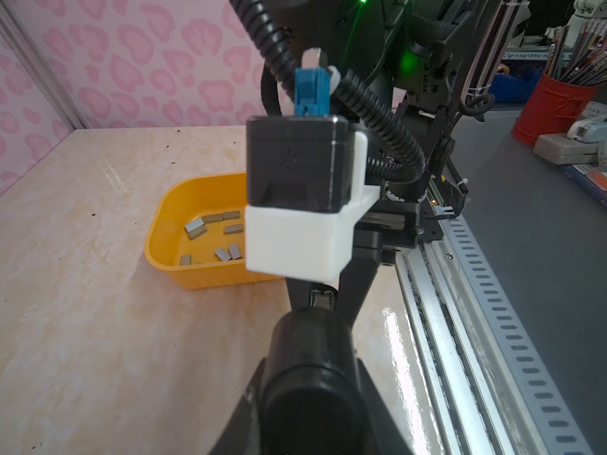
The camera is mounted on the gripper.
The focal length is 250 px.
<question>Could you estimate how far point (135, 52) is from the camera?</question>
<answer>approx. 23.0 in</answer>
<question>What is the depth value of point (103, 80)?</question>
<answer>approx. 24.5 in</answer>
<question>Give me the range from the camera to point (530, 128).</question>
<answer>approx. 20.4 in</answer>
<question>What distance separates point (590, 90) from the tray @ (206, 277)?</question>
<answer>approx. 27.8 in</answer>
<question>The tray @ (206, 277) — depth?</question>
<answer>approx. 12.6 in</answer>
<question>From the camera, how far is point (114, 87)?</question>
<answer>approx. 25.0 in</answer>
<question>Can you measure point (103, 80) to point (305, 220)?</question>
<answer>approx. 31.5 in</answer>
